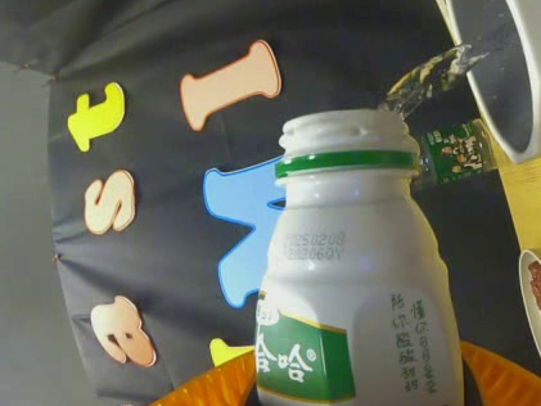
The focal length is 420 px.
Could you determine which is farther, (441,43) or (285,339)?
(441,43)

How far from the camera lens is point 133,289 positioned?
111.7cm

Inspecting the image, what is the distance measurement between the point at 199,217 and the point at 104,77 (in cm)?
66.6

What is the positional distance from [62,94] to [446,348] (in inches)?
63.04

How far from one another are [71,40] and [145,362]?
1.15m

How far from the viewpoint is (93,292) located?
1.22 meters

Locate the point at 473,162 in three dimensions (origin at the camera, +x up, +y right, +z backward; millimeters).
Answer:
(44, 195, -373)

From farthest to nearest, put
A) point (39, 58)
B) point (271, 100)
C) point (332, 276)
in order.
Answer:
point (39, 58) > point (271, 100) > point (332, 276)

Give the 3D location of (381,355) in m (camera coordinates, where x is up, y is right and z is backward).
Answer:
(-0.040, 0.023, -0.088)

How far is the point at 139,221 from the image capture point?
3.662 feet

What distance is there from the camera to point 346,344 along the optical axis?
89 mm

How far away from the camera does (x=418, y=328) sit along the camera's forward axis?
3.56 inches

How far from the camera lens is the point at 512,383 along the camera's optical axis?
92mm

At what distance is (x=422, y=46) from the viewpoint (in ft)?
2.62

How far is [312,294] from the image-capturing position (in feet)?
0.31

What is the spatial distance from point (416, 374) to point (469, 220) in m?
0.73

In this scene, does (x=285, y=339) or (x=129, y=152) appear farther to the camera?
(x=129, y=152)

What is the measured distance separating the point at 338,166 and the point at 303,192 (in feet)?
0.04

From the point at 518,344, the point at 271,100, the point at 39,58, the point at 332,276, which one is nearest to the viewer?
the point at 332,276

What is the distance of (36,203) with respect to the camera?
4.635 ft

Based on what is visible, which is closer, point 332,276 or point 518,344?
point 332,276

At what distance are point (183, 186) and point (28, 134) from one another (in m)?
0.91

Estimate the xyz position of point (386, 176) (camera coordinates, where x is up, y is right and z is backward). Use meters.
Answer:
(0.007, 0.028, -0.100)
